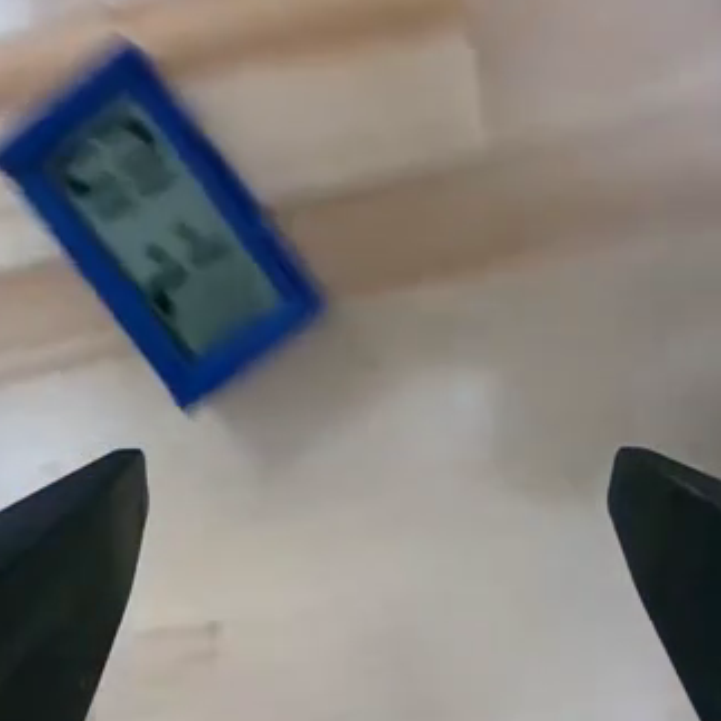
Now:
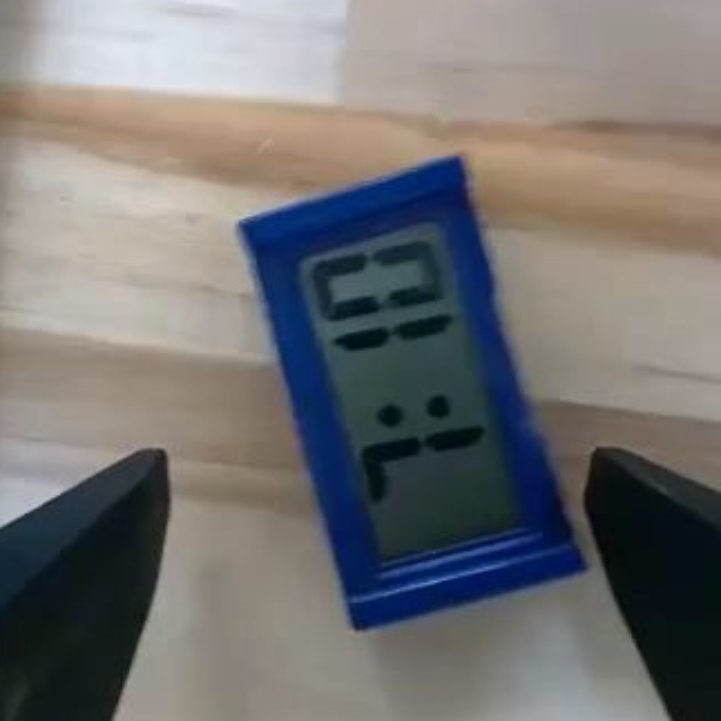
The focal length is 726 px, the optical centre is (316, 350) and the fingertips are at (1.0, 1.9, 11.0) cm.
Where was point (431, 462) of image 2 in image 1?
[199, 279]
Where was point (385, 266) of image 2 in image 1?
[109, 144]
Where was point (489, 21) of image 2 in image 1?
out of view
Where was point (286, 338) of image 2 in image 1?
[62, 227]
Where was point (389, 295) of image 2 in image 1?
[120, 166]
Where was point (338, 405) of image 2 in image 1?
[118, 262]
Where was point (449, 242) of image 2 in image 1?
[146, 107]
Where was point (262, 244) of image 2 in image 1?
[13, 163]
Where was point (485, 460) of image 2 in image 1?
[238, 264]
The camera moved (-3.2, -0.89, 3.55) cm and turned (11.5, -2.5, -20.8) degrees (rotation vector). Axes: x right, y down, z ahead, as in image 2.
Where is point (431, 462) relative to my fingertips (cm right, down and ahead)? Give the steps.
In image 1: (199, 279)
Lens distortion: small
Corrected for the turn = (199, 279) rotated by (-11.5, 2.5, 20.8) degrees = (238, 391)
Shift in x = 238 - 431 = -193 px
Pixels from centre = 238 - 316 = -78 px
Depth = (focal length · move right - pixels from centre · move ahead) / shift = (726 · (-3.2) - (-78) · 3.55) / (-193) = (-2323.2 - (-276.9)) / (-193) = -2046.3 / (-193) = 10.6 cm
Right of the camera = (x - centre x) · depth / focal length = (431 - 316) · 10.6 / 726 = 1.7 cm
Down from the camera = (y - centre y) · depth / focal length = (462 - 350) · 10.6 / 726 = 1.6 cm
Offset = (right, down, depth) - fingertips = (1.7, 1.6, 10.6) - (1.0, 1.9, 11.0) = (0.7, -0.3, -0.4) cm
Between the fingers? yes
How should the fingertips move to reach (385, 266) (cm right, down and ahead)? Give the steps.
In image 1: (109, 144)
Lens distortion: small
Corrected for the turn = (109, 144) rotated by (-11.5, 2.5, 20.8) degrees = (207, 242)
Shift in x = 207 - 385 = -178 px
Pixels from centre = 207 - 316 = -109 px
Depth = (focal length · move right - pixels from centre · move ahead) / shift = (726 · (-3.2) - (-109) · 3.55) / (-178) = (-2323.2 - (-386.95)) / (-178) = -1936.25 / (-178) = 10.9 cm
Right of the camera = (x - centre x) · depth / focal length = (385 - 316) · 10.9 / 726 = 1.0 cm
Down from the camera = (y - centre y) · depth / focal length = (266 - 350) · 10.9 / 726 = -1.3 cm
Offset = (right, down, depth) - fingertips = (1.0, -1.3, 10.9) - (1.0, 1.9, 11.0) = (0.0, -3.2, -0.1) cm
Between the fingers? no
